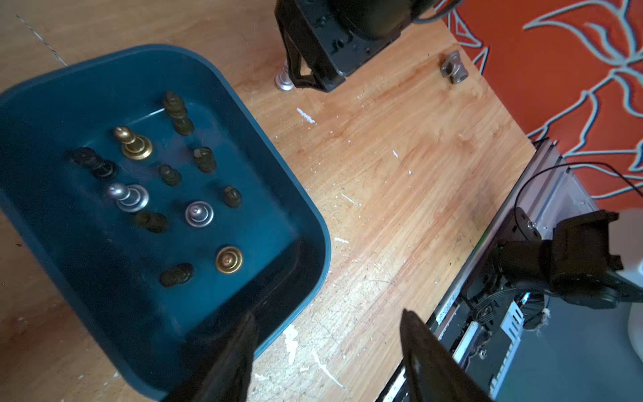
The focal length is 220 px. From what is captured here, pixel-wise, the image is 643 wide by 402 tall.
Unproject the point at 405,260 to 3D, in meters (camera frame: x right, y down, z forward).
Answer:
(0.107, 0.082, 0.303)

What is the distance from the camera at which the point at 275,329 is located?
0.576 ft

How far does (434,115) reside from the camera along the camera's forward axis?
15.15 inches

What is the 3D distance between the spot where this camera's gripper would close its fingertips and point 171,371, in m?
0.151

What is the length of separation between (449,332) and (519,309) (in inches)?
5.42

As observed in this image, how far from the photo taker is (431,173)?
35.3cm

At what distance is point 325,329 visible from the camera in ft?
0.819

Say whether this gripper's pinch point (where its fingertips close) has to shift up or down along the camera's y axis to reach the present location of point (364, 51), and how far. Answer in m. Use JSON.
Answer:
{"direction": "up", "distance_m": 0.143}

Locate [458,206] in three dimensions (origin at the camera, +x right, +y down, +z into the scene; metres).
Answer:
(0.210, 0.018, 0.355)

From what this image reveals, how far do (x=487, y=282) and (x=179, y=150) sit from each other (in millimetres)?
440

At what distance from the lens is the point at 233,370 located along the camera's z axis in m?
0.074

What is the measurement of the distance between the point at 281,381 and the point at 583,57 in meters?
0.665

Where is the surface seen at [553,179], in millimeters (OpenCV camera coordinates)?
(462, -28, 456)

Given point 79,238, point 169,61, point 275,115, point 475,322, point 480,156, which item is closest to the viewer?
point 79,238

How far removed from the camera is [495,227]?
371 millimetres

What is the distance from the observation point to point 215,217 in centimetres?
23.6

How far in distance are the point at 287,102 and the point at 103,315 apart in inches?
10.12

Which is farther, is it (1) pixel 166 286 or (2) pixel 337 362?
(2) pixel 337 362

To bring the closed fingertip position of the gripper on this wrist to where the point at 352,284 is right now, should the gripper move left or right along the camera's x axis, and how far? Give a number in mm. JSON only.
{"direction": "right", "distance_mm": 33}

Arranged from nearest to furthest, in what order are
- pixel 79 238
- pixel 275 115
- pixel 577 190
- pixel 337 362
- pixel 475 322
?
pixel 79 238
pixel 337 362
pixel 275 115
pixel 475 322
pixel 577 190

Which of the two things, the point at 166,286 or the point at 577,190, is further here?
the point at 577,190

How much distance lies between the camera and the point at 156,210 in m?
0.220

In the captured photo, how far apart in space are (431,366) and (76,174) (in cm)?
29.7

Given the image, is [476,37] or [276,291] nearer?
[276,291]

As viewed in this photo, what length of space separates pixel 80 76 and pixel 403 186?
1.138 feet

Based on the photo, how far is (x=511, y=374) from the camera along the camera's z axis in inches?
12.39

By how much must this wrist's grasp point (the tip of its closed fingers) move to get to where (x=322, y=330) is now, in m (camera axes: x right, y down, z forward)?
(-0.004, 0.089, 0.153)
